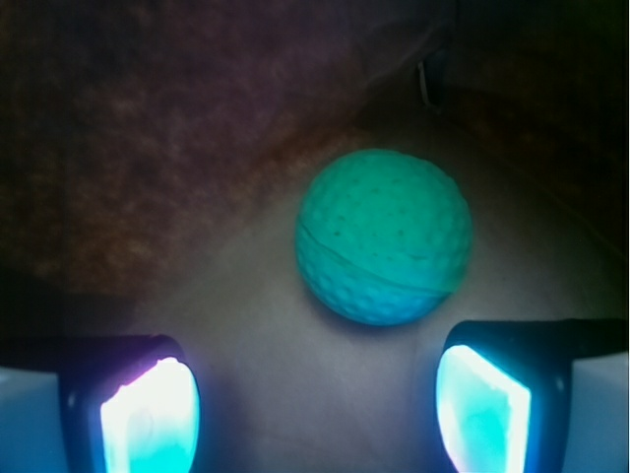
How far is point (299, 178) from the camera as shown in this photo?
109 millimetres

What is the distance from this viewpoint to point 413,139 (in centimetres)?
10.7

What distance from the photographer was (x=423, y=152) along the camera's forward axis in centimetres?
10.6

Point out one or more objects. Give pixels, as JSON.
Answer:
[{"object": "green ball", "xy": [384, 236]}]
